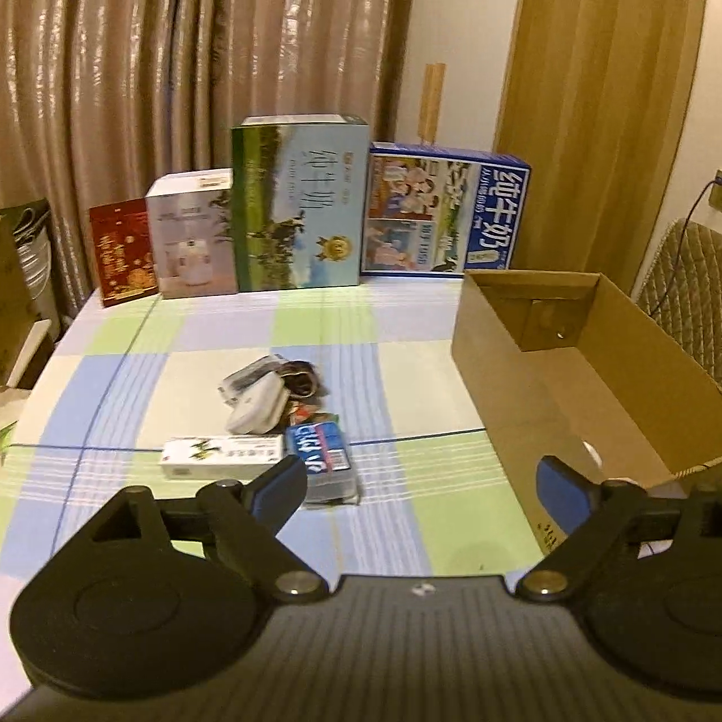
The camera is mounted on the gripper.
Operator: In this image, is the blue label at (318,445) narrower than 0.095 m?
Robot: yes
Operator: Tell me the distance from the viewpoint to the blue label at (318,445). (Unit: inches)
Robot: 15.1 in
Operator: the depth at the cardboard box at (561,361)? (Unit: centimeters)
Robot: 59.9 cm
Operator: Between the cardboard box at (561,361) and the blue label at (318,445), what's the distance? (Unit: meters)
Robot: 0.377 m
